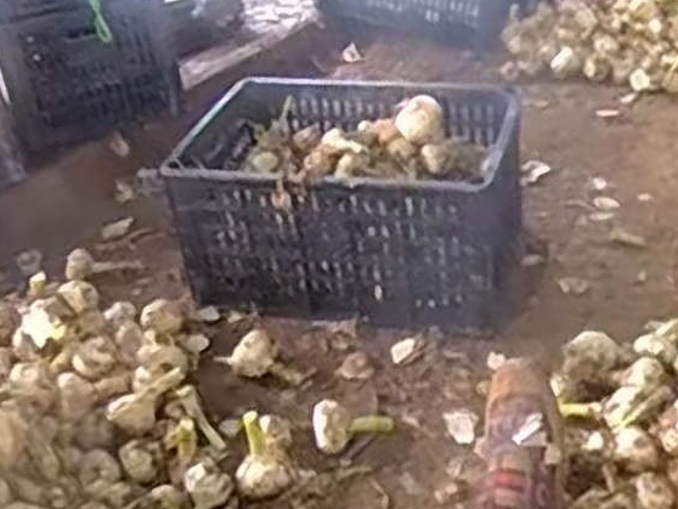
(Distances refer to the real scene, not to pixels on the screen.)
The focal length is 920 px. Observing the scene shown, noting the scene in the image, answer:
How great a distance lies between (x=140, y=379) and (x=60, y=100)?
2.542 ft

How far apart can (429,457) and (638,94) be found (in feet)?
3.31

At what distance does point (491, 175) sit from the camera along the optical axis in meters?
1.13

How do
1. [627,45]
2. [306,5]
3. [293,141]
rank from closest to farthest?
[293,141] → [627,45] → [306,5]

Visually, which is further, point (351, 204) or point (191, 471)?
point (351, 204)

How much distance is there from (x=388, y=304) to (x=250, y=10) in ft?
3.65

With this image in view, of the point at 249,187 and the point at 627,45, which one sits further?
the point at 627,45

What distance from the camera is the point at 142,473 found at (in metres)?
1.04

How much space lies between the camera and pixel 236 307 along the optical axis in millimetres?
1324

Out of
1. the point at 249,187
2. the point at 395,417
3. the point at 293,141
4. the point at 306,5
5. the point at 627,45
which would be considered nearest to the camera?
the point at 395,417

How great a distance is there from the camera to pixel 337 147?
1.33m

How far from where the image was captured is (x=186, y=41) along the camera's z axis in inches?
79.13

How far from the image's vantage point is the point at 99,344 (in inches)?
45.15

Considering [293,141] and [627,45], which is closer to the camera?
[293,141]

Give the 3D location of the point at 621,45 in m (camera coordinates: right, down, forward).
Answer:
(0.592, -0.438, 1.888)

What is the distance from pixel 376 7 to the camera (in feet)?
7.01

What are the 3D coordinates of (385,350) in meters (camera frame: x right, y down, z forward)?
(0.062, 0.127, 1.225)

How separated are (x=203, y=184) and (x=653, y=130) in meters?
0.87

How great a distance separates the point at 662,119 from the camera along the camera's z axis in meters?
1.68

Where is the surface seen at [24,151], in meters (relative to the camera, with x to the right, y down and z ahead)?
(-0.602, -0.199, 1.762)

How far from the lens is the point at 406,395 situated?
45.17 inches

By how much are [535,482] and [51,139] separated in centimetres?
124.6

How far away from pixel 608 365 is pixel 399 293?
0.29m
